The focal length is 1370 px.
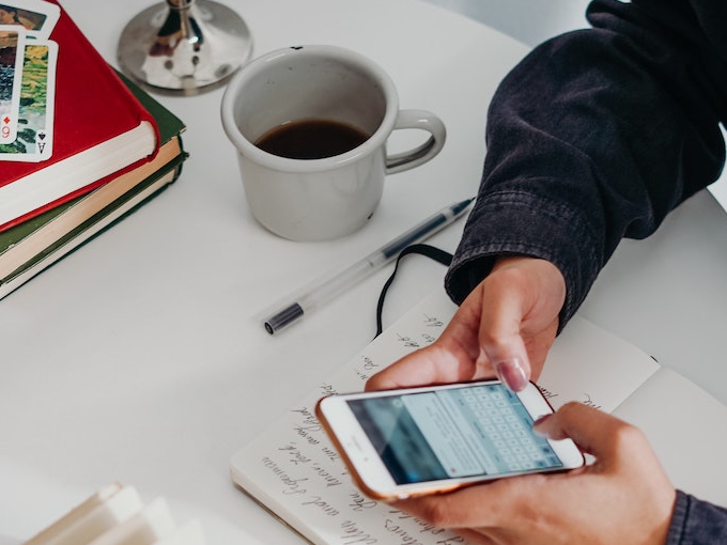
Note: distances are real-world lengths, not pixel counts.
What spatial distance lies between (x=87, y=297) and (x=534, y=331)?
1.18ft

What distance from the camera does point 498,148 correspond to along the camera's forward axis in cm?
116

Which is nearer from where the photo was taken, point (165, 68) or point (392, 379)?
point (392, 379)

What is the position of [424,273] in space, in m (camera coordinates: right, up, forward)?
(0.05, 0.00, 1.14)

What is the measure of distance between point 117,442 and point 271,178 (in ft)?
0.80

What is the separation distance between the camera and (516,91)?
119 centimetres

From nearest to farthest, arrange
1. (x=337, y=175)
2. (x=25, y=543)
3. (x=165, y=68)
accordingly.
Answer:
(x=25, y=543) → (x=337, y=175) → (x=165, y=68)

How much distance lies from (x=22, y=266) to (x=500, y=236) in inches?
15.2

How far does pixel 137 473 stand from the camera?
992mm

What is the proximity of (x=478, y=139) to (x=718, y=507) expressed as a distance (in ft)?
1.45

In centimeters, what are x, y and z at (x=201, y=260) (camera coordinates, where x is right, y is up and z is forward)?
(-14, 1, 114)

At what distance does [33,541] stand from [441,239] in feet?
1.61

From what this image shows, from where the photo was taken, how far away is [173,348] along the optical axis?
1075 millimetres

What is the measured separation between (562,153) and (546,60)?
0.41 feet

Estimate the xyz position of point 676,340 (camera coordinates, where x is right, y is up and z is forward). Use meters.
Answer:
(0.24, -0.05, 1.09)

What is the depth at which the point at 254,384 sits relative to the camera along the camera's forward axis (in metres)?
1.05

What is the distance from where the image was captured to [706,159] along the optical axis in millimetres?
1191

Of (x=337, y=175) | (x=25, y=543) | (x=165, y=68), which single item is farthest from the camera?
(x=165, y=68)

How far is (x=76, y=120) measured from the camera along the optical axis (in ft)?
3.71

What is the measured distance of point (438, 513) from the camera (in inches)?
35.9

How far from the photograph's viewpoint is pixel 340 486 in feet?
3.19

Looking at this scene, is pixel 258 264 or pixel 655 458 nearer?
pixel 655 458

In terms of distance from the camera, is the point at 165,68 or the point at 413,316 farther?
the point at 165,68
